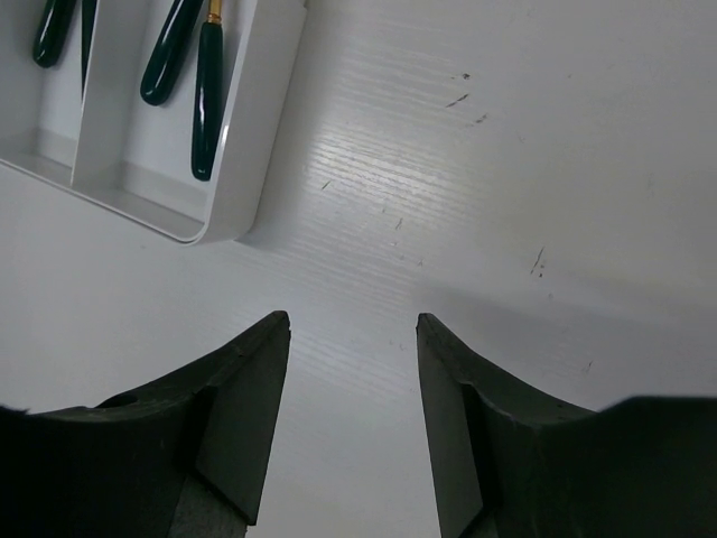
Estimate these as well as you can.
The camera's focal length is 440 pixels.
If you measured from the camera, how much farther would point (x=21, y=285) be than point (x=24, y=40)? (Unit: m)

0.064 meters

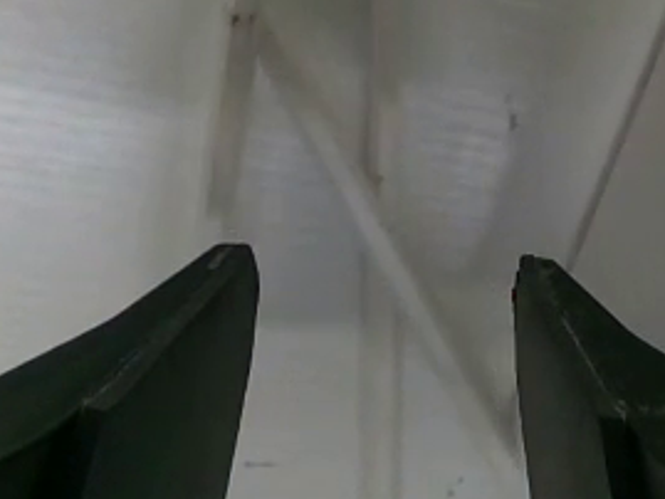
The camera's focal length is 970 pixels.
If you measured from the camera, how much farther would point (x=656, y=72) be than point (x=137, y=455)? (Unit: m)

0.067 meters

